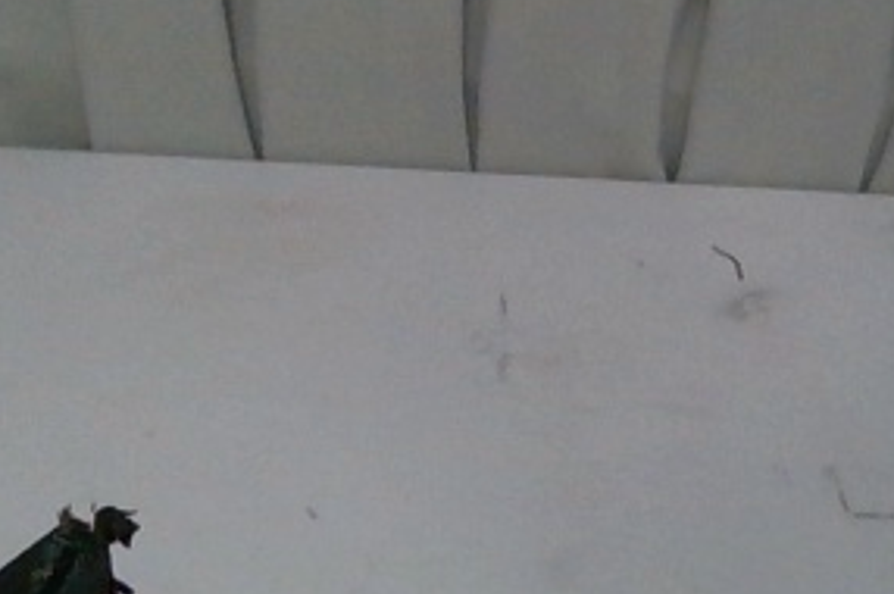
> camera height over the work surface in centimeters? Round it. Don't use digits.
thirty-three centimetres
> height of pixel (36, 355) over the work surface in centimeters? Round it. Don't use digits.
zero centimetres
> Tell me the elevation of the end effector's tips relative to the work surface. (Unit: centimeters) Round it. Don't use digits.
twenty-six centimetres
